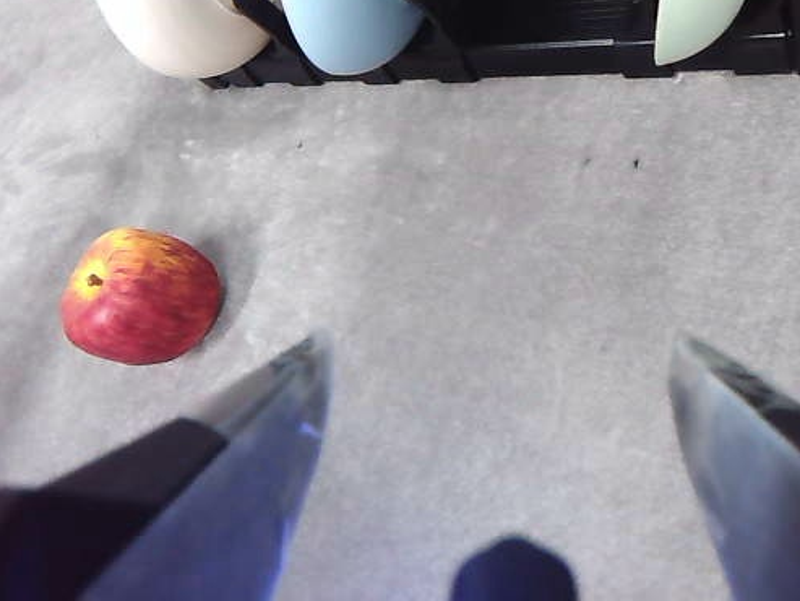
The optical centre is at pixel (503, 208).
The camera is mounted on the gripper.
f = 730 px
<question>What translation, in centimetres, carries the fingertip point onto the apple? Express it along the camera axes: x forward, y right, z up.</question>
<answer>23.9, -18.5, -1.8</answer>
